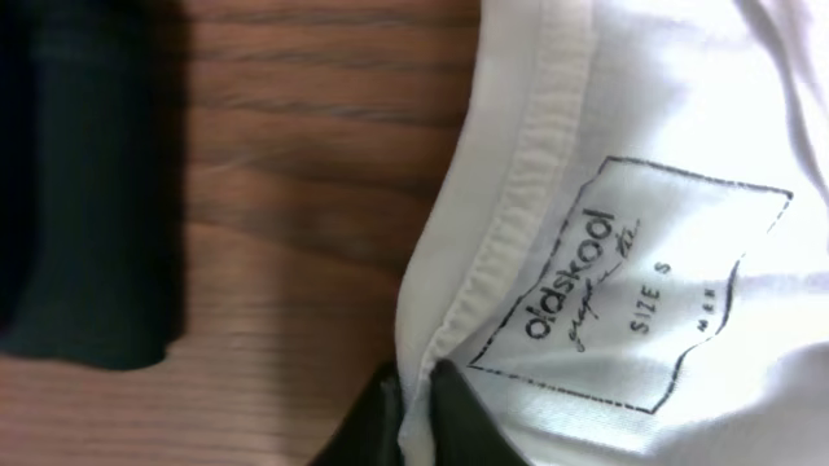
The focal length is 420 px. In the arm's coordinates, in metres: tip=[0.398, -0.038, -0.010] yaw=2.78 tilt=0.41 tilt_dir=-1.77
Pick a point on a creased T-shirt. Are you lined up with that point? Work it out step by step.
Creased T-shirt: at (617, 284)
Where the gripper would land: (412, 381)
Error right in the picture ≈ 0.044 m
Error up in the picture ≈ 0.023 m
Picture right, in the arm's axes = (cos(yaw), sin(yaw)) = (cos(2.78), sin(2.78)) = (-0.935, 0.354)
Picture up, in the arm's axes = (-sin(yaw), cos(yaw)) = (-0.354, -0.935)
Move = error right · picture right + error up · picture up = 0.044 · (-0.935, 0.354) + 0.023 · (-0.354, -0.935) = (-0.049, -0.006) m
Goal = tip + move = (0.398, -0.038) + (-0.049, -0.006) = (0.349, -0.044) m
Distance to move = √((-0.049)² + (-0.006)²) = 0.049 m
Lined up (within 0.02 m)? 0.049 ≥ 0.02, so no
